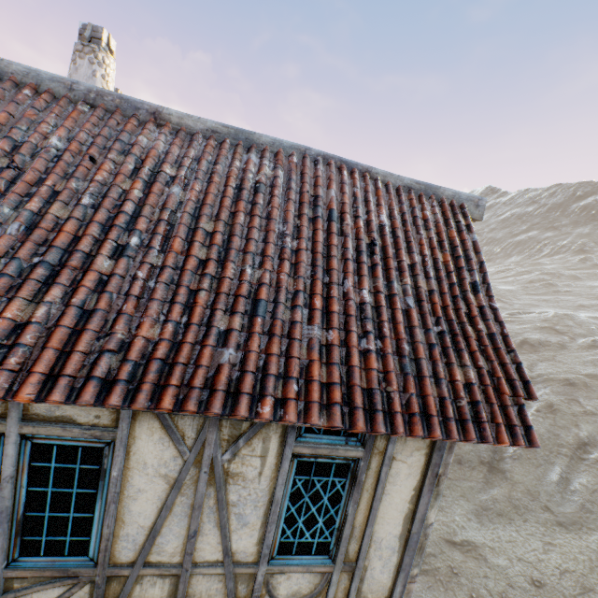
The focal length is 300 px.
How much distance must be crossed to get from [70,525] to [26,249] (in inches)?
103

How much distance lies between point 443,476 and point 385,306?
2.23 metres

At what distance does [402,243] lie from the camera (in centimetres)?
425

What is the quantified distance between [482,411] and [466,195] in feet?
12.4

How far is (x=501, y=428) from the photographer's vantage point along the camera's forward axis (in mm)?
3125

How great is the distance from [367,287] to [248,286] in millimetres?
1458

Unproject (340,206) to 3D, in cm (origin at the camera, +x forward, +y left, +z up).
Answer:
(429, -60, 133)

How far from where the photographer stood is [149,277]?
2.98m

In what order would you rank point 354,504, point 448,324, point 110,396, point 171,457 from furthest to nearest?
point 448,324
point 354,504
point 171,457
point 110,396

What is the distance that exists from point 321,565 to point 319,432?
1642 mm

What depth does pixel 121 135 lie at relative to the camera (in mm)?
3797

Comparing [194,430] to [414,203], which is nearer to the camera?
[194,430]

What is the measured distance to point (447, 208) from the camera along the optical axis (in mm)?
4969

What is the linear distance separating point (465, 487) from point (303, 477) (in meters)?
20.3

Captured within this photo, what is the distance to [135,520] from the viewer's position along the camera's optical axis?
293 centimetres

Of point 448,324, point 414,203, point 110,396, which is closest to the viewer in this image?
point 110,396

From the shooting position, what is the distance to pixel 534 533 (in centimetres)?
1534

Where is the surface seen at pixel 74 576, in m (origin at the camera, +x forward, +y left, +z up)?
(2.87, 2.16, -2.67)

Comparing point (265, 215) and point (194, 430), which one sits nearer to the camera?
point (194, 430)

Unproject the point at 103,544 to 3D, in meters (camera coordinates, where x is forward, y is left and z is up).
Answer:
(2.86, 1.87, -2.35)

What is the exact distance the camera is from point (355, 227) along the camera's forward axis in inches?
164

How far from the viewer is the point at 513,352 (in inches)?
147

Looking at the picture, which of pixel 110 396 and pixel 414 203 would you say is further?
pixel 414 203
